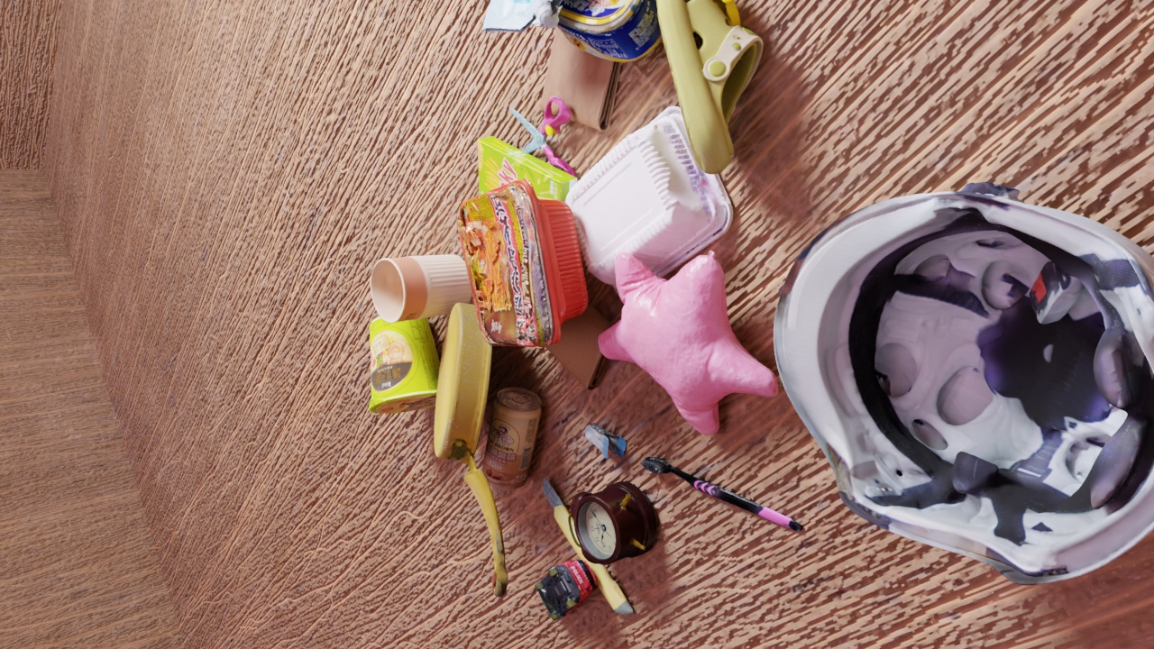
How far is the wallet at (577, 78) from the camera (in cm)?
86.8
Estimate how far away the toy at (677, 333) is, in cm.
76.4
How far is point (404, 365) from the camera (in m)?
1.08
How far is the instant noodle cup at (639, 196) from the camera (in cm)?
81.1
